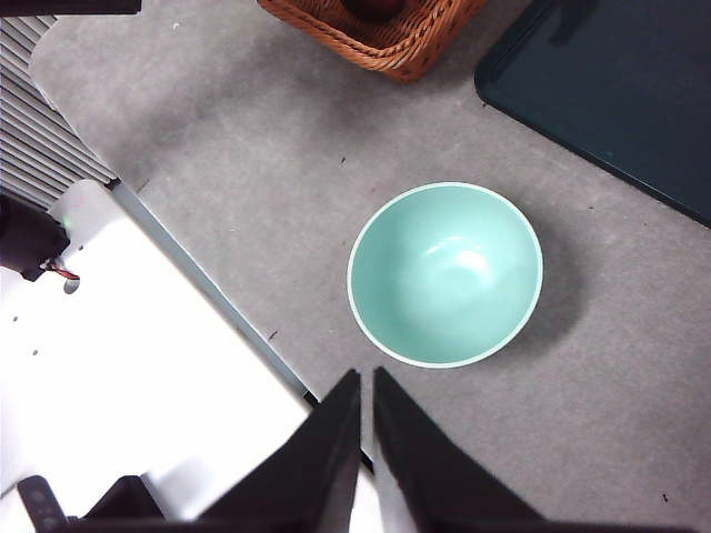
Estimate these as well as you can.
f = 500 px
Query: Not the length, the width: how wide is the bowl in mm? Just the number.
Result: 123
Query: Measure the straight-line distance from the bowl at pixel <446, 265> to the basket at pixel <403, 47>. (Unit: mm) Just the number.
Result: 162
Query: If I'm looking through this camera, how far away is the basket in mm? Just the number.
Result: 366
